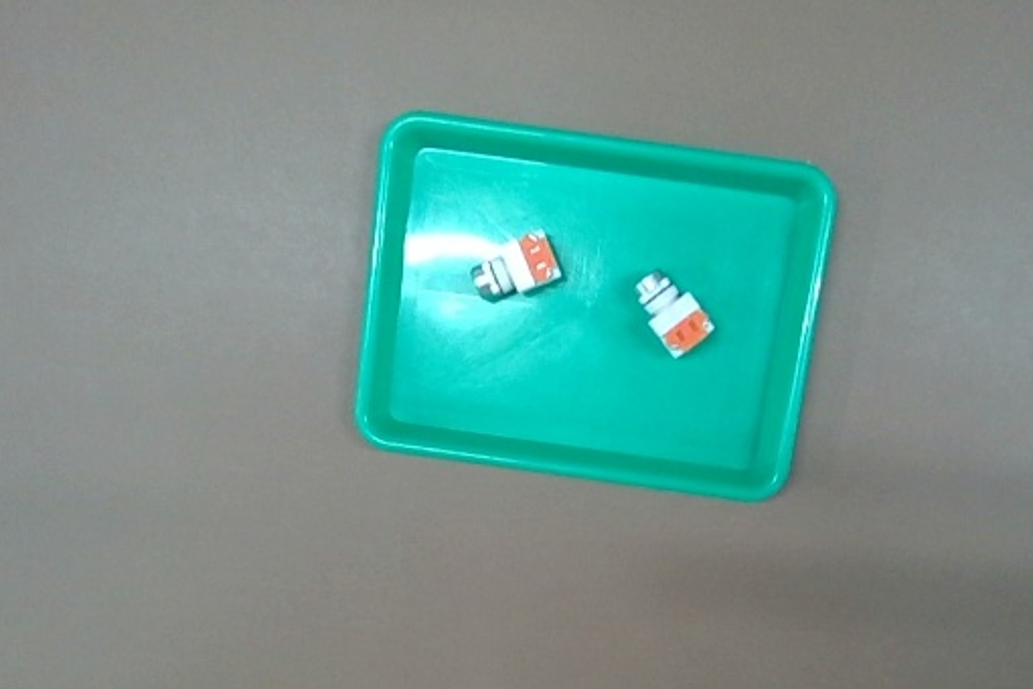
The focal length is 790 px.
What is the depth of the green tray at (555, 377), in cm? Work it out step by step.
Real size: about 33.5 cm
Edges: (368, 277), (810, 336)
Apparent size = sqrt((810 - 368)^2 + (336 - 277)^2) = 446 px
Distance = focal length * real size / apparent size = 790 * 33.5 / 446 = 59.3 cm
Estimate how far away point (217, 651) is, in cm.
66.2
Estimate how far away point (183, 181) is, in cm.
60.4
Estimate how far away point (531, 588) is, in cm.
64.7
